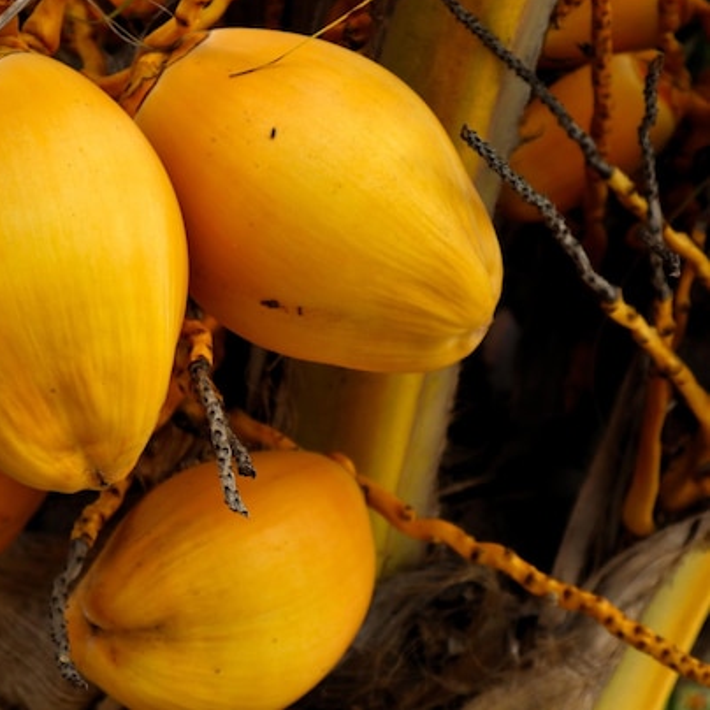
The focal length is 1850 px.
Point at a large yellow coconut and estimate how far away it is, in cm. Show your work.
Position in the image: (32, 271)
Edge pixels: (0, 60), (67, 489)
Size in pixels = √((67 − 0)² + (489 − 60)²) = 434 px
Real size ≈ 20.5 cm
Depth = focal length × real size ÷ size in pixels = 1850 × 20.5 ÷ 434 = 87.4 cm
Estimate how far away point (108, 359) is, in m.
0.87
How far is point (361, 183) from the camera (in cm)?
89.9
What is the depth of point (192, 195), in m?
0.94
